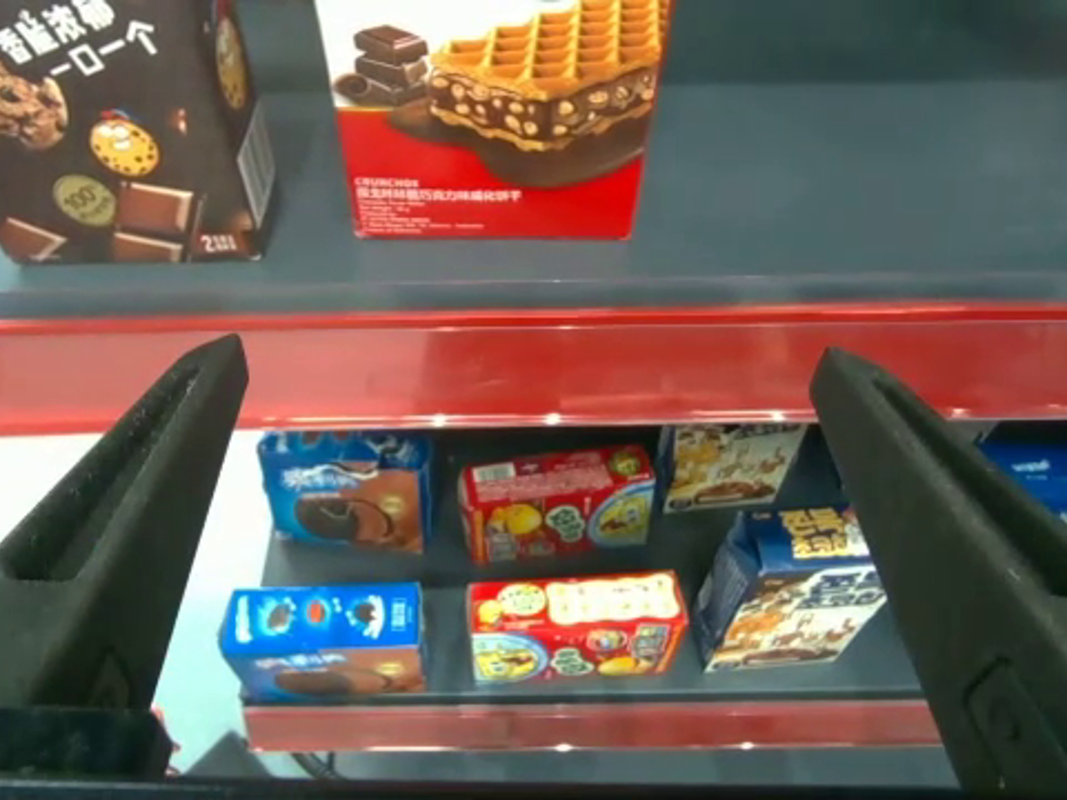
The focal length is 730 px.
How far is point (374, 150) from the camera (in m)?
0.21
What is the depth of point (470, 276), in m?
0.23
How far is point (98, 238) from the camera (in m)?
0.24
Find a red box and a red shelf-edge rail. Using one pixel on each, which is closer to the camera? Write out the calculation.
Red box: at (567, 625), depth ≈ 48.1 cm
Red shelf-edge rail: at (1001, 363), depth ≈ 23.3 cm
Depths: 23.3 < 48.1
Closer to the camera: red shelf-edge rail
